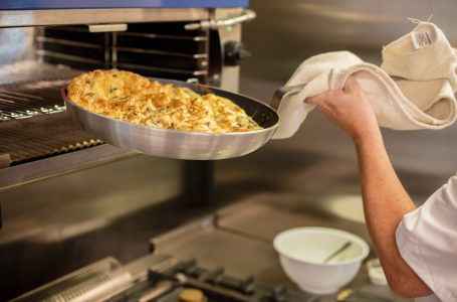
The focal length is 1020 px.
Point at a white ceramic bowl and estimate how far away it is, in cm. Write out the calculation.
Pixel: (313, 255)
Endpoints: (276, 251), (361, 263)
Apparent span = sqrt((361 - 276)^2 + (263 - 251)^2) = 86 px
Physical span: about 16.4 cm
Distance from the camera = focal length * physical span / apparent span = 1020 * 16.4 / 86 = 194.5 cm
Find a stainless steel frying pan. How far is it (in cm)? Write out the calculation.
Pixel: (180, 138)
Endpoints: (69, 114), (274, 130)
Apparent span = sqrt((274 - 69)^2 + (130 - 114)^2) = 206 px
Physical span: about 26.7 cm
Distance from the camera = focal length * physical span / apparent span = 1020 * 26.7 / 206 = 132.2 cm
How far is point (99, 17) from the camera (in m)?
1.456
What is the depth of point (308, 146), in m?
2.108
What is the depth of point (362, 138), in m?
1.494
